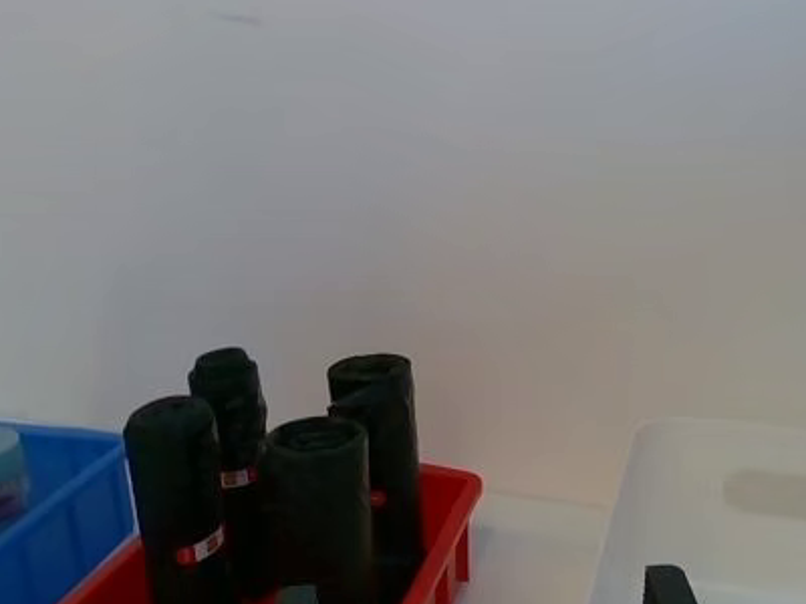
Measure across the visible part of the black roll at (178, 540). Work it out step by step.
Real size ≈ 3.9 cm
Opposite edges: (143, 546), (222, 533)
Size in pixels = √((222 - 143)² + (546 - 533)²) = 80 px
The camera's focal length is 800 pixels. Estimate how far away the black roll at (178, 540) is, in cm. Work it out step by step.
Distance = focal length · real size / size in pixels = 800 · 3.9 / 80 = 39.0 cm
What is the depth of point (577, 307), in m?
0.550
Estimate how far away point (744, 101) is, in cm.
47.3
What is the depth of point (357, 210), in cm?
57.3
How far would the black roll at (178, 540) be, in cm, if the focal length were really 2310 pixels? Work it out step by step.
Distance = focal length · real size / size in pixels = 2310 · 3.9 / 80 = 112.6 cm
